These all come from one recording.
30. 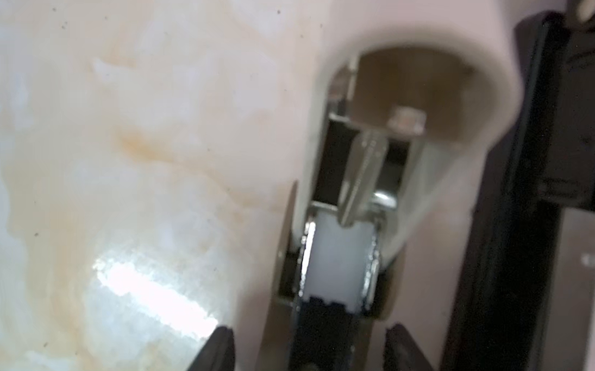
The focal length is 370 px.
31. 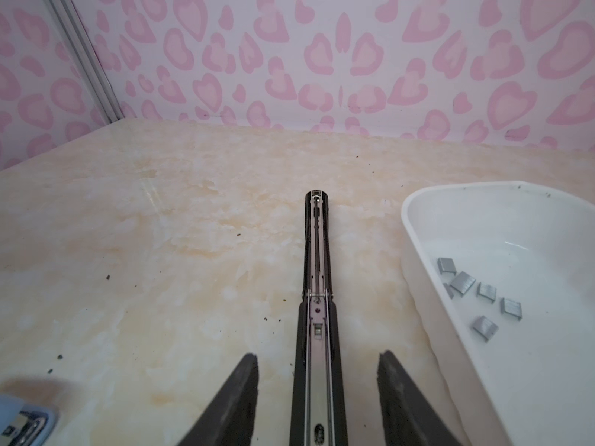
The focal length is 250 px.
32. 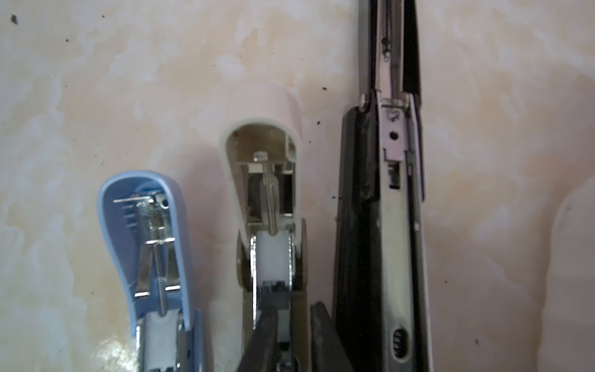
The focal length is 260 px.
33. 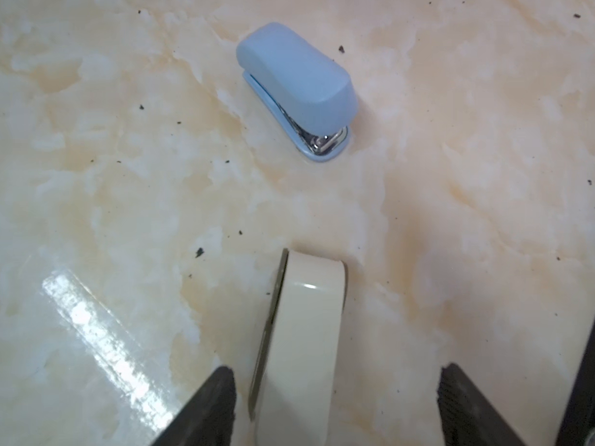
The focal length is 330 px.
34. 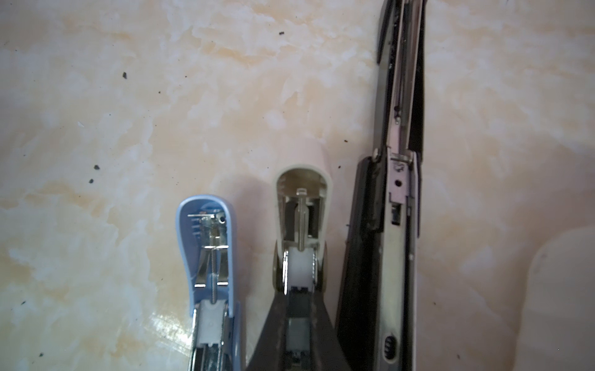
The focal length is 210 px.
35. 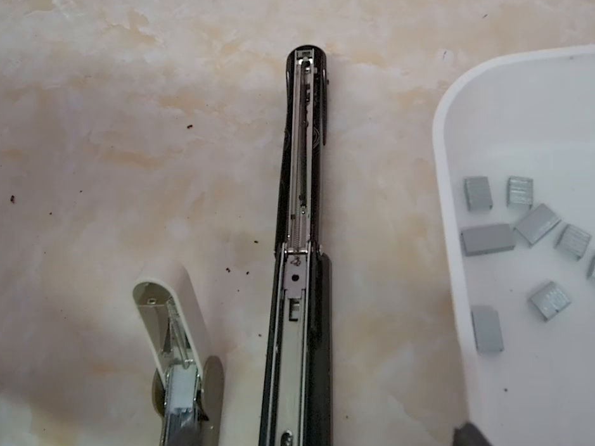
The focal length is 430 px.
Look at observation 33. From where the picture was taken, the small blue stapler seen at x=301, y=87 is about 4.9 inches away.
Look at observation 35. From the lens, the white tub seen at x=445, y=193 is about 7.2 inches away.
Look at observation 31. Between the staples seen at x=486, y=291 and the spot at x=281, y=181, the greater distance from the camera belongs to the spot at x=281, y=181.
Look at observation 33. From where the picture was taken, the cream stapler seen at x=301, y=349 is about 4.3 inches away.
